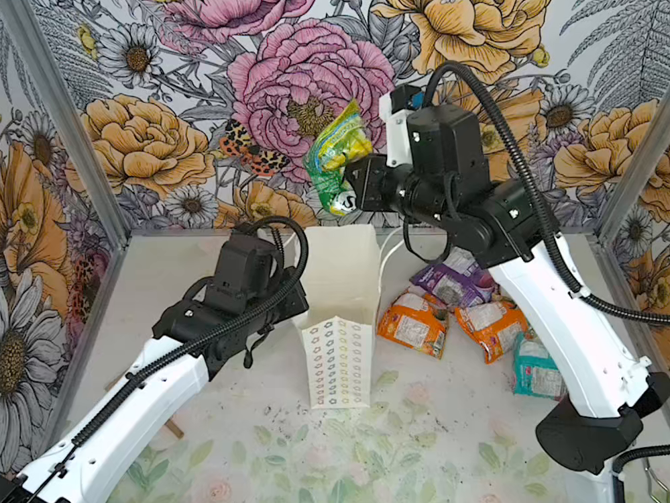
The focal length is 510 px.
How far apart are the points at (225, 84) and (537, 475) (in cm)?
91.1
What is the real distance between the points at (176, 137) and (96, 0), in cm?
28.1
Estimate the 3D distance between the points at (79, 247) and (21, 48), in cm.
39.2
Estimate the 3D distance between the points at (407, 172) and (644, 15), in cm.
64.8
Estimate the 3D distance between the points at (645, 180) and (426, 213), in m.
0.831
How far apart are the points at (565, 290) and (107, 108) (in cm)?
93.9
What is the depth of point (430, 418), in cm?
93.6
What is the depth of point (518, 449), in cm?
89.7
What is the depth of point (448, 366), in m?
1.007
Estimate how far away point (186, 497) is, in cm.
85.0
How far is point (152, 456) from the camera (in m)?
0.892
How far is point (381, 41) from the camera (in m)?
0.928
